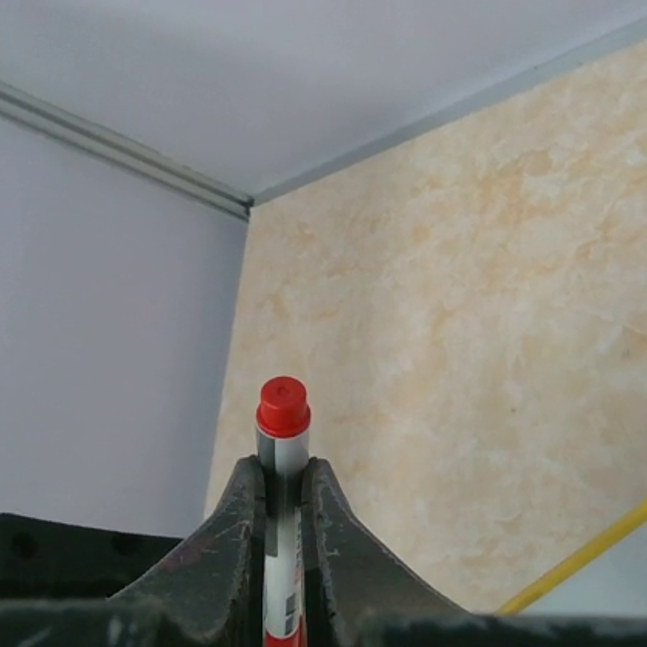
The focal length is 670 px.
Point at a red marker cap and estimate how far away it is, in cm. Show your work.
Location: (283, 397)
Edges: (283, 377), (283, 437)
Span in pixels = 437 − 377 = 60 px
Physical span ≈ 1.1 cm
Depth = focal length × physical span ÷ span in pixels = 670 × 1.1 ÷ 60 = 12.3 cm
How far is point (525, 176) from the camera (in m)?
0.600
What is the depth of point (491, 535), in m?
0.545
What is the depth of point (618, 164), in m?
0.531
